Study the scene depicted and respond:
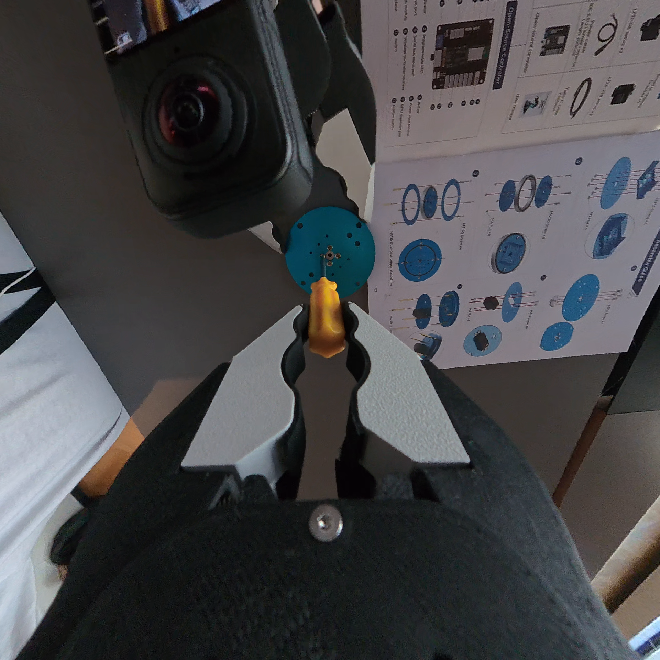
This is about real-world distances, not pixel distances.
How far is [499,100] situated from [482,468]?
244mm

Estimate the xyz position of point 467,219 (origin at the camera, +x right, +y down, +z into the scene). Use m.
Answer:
(0.119, -0.096, 0.239)

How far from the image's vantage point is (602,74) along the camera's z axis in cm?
18.4

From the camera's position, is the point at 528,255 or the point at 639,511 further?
the point at 639,511

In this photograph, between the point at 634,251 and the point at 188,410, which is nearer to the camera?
the point at 188,410

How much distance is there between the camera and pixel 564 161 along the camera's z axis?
219mm

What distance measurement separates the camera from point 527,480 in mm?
60

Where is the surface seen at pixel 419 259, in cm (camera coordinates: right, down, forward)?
(8.3, -6.6, 25.6)

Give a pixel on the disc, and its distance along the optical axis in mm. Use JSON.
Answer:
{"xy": [348, 246], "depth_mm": 241}

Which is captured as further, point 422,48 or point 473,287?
point 473,287

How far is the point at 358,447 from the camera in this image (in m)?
0.07

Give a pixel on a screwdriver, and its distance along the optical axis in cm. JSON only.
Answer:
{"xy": [325, 321], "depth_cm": 12.0}

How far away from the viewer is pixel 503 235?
0.25m

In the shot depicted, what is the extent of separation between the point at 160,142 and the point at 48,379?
0.31 meters

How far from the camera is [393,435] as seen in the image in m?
0.07

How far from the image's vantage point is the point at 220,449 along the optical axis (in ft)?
0.22

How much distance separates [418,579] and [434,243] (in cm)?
25.0

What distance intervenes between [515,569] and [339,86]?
0.577 ft

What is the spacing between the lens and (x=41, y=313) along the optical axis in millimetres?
254
